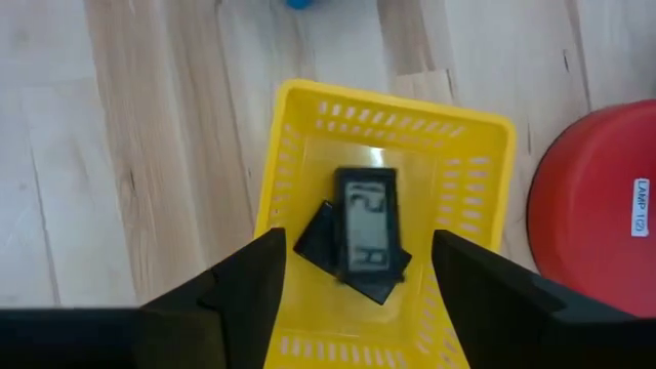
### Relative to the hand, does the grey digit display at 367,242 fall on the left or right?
Right, as far as I can tell.

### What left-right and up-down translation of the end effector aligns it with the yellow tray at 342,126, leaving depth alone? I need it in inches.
Slide 0.1 inches to the left and 0.9 inches up.

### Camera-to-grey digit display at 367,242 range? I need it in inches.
It's roughly 7.0 inches from the lens.

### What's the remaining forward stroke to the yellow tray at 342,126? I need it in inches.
3.5 inches forward.

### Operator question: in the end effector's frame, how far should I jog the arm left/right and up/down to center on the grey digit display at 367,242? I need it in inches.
The sideways and vertical offset from the gripper's axis to the grey digit display at 367,242 is 0.4 inches to the right and 1.3 inches down.

